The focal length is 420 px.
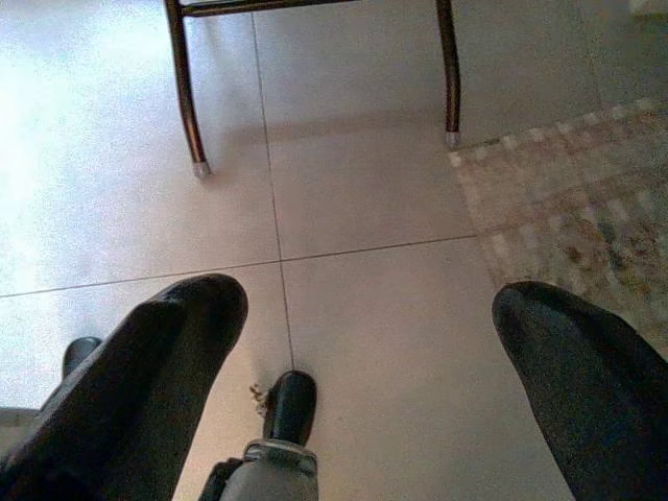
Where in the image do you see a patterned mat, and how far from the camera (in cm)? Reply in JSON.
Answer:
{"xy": [564, 199], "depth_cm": 72.3}

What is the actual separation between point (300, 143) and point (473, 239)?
335 millimetres

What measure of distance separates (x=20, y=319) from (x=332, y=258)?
50.6 centimetres

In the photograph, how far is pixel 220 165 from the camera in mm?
708

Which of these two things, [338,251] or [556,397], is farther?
[338,251]

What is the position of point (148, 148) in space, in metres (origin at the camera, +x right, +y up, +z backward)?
(-0.314, 0.173, -0.711)

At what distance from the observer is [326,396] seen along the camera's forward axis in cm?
66.7

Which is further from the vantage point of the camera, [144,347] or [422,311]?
[422,311]

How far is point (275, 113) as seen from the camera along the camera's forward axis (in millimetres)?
722

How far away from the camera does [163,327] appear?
0.07m

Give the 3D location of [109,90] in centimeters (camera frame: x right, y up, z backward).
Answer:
(-39.0, 27.8, -72.6)

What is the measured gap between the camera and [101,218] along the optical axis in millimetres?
694

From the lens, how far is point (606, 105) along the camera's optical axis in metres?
0.75

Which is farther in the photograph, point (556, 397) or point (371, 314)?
point (371, 314)

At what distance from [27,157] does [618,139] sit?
3.351 ft

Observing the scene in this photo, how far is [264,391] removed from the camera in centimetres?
66.3

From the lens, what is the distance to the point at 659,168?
28.91 inches

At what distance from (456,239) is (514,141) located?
204 millimetres
